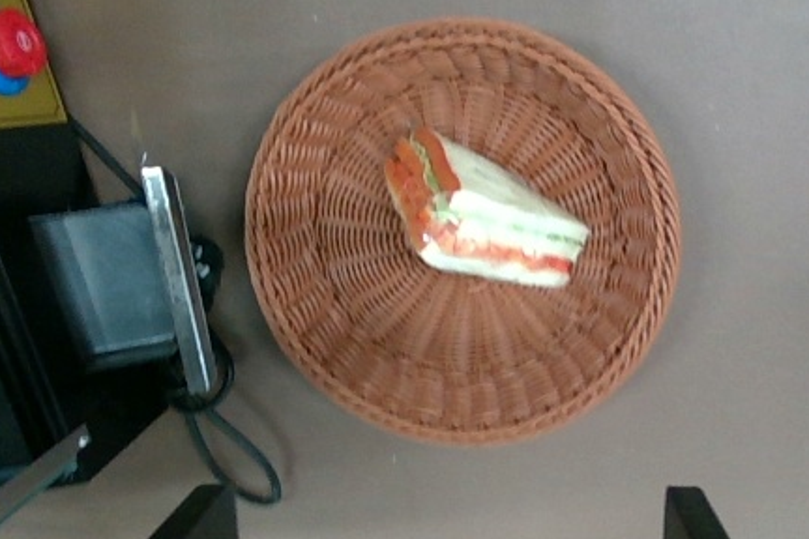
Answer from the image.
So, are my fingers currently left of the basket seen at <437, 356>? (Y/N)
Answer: N
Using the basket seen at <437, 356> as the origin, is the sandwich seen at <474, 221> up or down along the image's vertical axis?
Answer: up
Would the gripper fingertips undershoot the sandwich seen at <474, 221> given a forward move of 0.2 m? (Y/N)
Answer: Y
